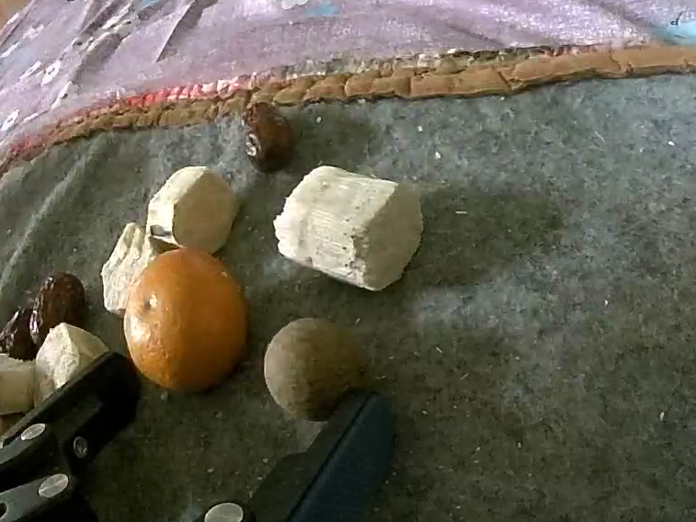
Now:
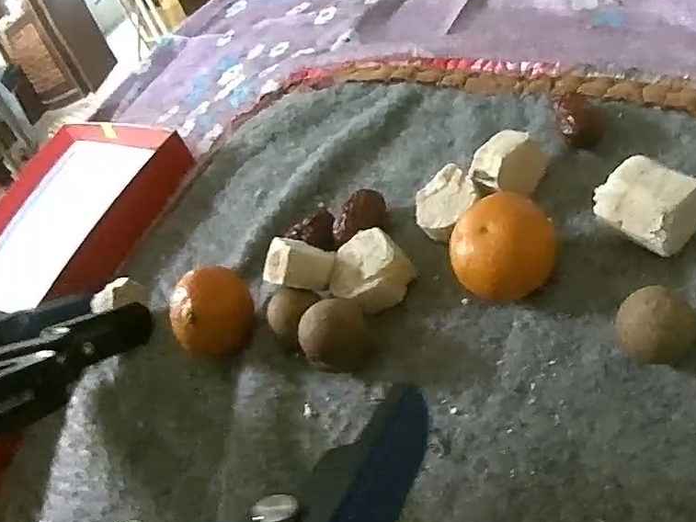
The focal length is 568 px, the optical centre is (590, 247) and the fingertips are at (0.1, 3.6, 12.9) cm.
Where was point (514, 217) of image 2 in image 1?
[177, 282]
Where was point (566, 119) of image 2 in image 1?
[250, 139]
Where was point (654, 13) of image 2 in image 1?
out of view
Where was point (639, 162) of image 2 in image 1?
[322, 174]
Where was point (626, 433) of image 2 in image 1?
out of view
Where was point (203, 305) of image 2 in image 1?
out of view
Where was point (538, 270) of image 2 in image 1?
[224, 343]
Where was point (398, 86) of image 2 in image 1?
[97, 139]
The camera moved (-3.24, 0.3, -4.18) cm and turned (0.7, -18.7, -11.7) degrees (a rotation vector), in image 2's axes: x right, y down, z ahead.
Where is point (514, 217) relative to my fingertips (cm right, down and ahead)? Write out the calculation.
Same point in image 1: (177, 282)
Lens distortion: too large to triangulate
Depth by eye ≈ 17.0 cm
Right of the camera = (x - centre x) · depth / focal length = (514 - 590) · 17.0 / 568 = -2.3 cm
Down from the camera = (y - centre y) · depth / focal length = (217 - 247) · 17.0 / 568 = -0.9 cm
Offset = (right, down, depth) - fingertips = (-2.3, -0.9, 17.0) - (0.1, 3.6, 12.9) = (-2.4, -4.5, 4.1) cm
Between the fingers? no
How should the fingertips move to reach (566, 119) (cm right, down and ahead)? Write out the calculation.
Same point in image 1: (250, 139)
Lens distortion: too large to triangulate
Depth by eye ≈ 21.4 cm
Right of the camera = (x - centre x) · depth / focal length = (566 - 590) · 21.4 / 568 = -0.9 cm
Down from the camera = (y - centre y) · depth / focal length = (119 - 247) · 21.4 / 568 = -4.8 cm
Offset = (right, down, depth) - fingertips = (-0.9, -4.8, 21.4) - (0.1, 3.6, 12.9) = (-1.0, -8.4, 8.5) cm
Between the fingers? no
